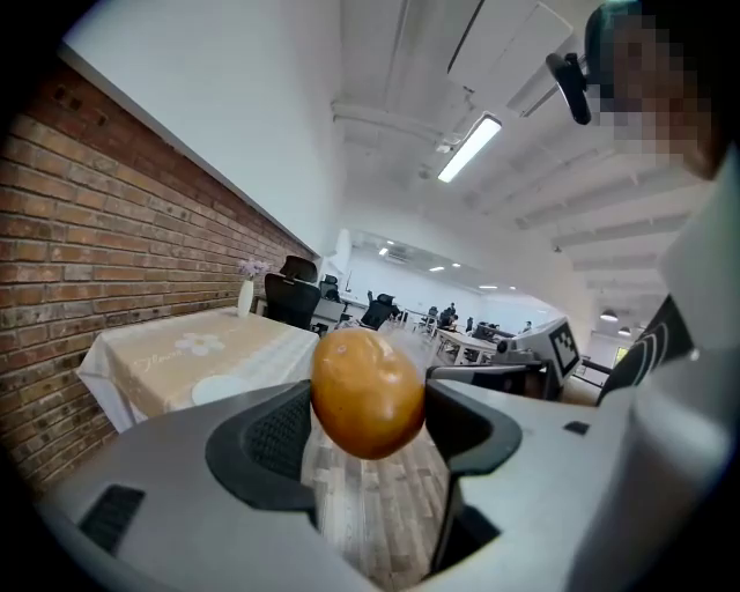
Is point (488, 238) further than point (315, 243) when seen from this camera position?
Yes

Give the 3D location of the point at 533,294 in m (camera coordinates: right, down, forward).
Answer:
(4.423, -0.048, 3.730)

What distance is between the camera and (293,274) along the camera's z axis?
1.37m

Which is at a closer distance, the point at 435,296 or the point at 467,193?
the point at 467,193

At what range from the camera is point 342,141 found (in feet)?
6.63

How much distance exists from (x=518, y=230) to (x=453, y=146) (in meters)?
3.35

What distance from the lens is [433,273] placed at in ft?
19.21

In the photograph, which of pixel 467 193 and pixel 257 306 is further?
pixel 467 193

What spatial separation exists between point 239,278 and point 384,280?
190.24 inches

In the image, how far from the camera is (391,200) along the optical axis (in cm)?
317.8

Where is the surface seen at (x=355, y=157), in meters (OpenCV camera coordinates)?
(-0.253, -2.339, 2.496)

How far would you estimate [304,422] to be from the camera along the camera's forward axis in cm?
7.5

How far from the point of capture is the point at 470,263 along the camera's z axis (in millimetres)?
3455

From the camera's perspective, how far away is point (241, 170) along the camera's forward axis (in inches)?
27.00

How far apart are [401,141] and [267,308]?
2.70m

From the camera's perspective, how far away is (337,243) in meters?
3.16

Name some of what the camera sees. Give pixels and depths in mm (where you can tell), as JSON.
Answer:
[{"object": "round white plate", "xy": [237, 389], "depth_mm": 363}, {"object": "beige-clothed table", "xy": [186, 354]}]

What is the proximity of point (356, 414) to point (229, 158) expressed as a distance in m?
1.10
